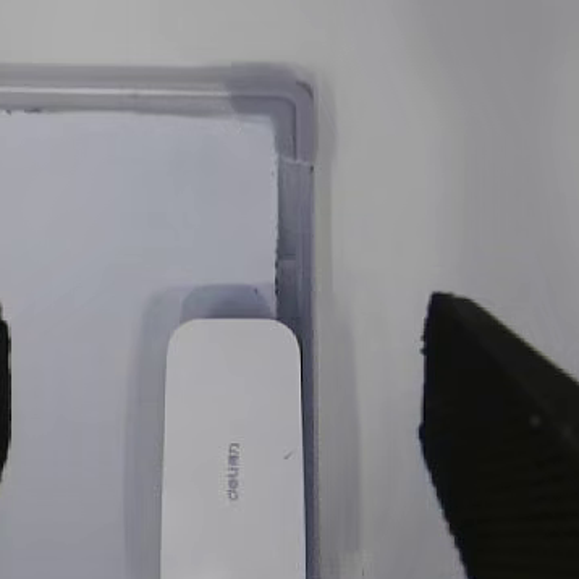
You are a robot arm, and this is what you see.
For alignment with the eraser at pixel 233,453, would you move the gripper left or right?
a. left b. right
b
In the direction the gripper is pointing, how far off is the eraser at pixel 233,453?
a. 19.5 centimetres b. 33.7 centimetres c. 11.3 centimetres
a
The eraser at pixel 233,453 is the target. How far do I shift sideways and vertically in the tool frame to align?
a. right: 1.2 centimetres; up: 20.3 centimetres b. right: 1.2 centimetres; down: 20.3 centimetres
b
